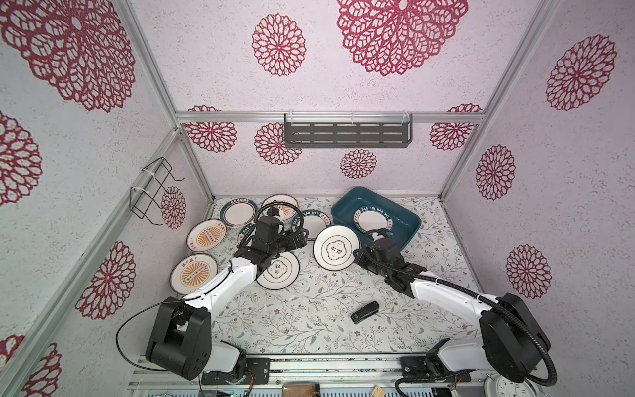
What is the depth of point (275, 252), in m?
0.718
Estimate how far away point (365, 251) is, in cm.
78.1
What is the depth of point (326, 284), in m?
0.945
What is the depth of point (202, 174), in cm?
116.1
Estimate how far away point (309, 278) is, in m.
0.962
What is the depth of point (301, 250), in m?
1.044
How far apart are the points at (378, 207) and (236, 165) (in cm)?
69.9
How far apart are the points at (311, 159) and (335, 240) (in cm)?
42.0
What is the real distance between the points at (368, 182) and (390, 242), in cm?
62.7
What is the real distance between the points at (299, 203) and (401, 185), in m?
0.538
